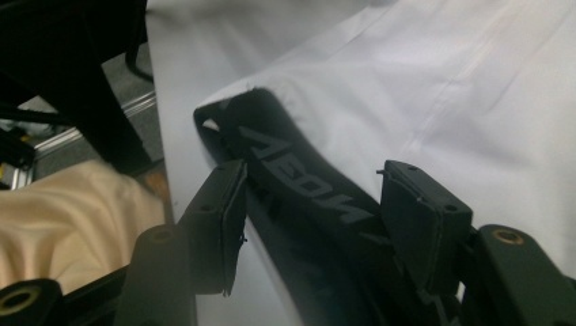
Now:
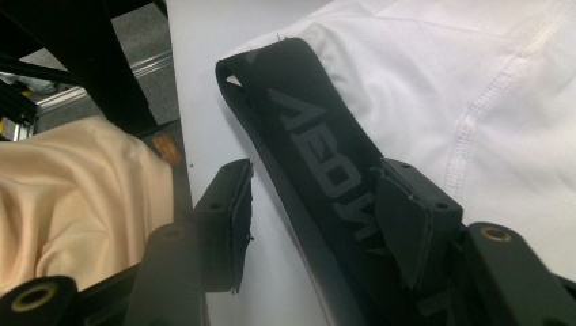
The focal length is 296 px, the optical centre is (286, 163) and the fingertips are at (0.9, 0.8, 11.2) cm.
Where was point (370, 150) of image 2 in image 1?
[334, 171]
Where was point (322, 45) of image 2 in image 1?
[285, 92]
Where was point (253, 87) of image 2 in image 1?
[226, 128]
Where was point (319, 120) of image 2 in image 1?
[287, 150]
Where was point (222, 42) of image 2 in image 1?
[198, 90]
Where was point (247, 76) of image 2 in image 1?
[222, 119]
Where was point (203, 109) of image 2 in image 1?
[184, 152]
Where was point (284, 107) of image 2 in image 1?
[254, 142]
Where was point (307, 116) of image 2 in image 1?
[275, 147]
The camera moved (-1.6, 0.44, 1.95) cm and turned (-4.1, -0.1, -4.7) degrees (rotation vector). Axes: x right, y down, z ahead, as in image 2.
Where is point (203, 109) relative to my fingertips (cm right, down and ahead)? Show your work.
Same point in image 1: (184, 152)
Lens distortion: small
With the camera's turn undone = (184, 152) rotated by (4.1, 0.1, 4.7) degrees = (186, 122)
Disparity in x = 186 - 203 = -17 px
Pixels from centre = 186 - 286 = -100 px
Depth = (focal length · move right - pixels from centre · move ahead) / disparity = (296 · (-1.6) - (-100) · 1.95) / (-17) = (-473.6 - (-195)) / (-17) = -278.6 / (-17) = 16.4 cm
Right of the camera = (x - centre x) · depth / focal length = (203 - 286) · 16.4 / 296 = -4.6 cm
Down from the camera = (y - centre y) · depth / focal length = (109 - 163) · 16.4 / 296 = -3.0 cm
Offset = (right, down, depth) - fingertips = (-4.6, -3.0, 16.4) - (0.9, 0.8, 11.2) = (-5.5, -3.8, 5.2) cm
Is that point where the fingertips would close? no
